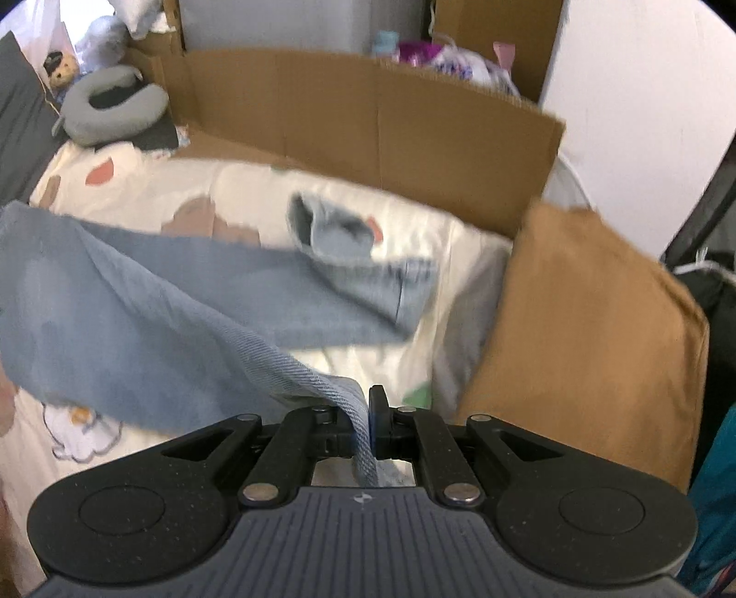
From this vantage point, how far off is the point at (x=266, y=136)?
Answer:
The point at (x=266, y=136) appears at a camera distance of 59 cm.
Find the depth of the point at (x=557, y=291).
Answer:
Relative to the camera, the point at (x=557, y=291) sits at a depth of 26 cm.
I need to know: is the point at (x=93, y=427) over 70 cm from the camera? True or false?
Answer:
False.
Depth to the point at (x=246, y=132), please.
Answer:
Relative to the camera, the point at (x=246, y=132) sits at a depth of 62 cm.
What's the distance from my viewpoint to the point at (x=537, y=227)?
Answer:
The distance from the camera to the point at (x=537, y=227) is 30 cm.
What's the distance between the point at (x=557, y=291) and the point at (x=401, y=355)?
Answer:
A straight line from the point at (x=557, y=291) to the point at (x=401, y=355) would be 17 cm long.
